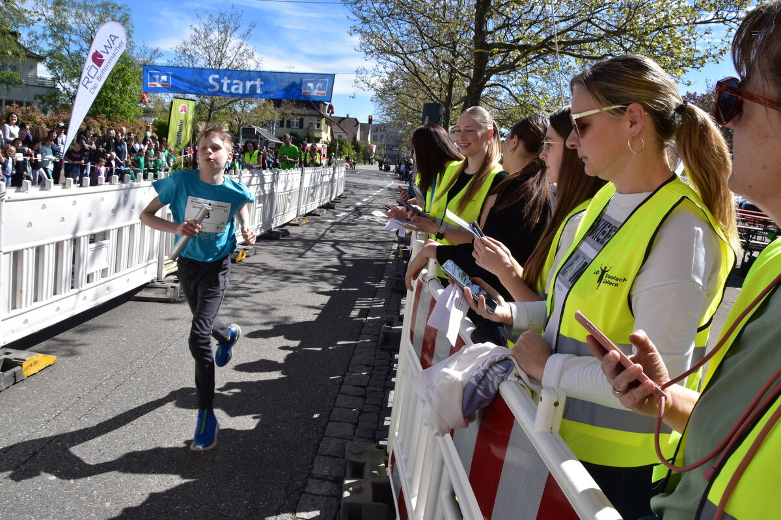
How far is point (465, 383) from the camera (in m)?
1.90
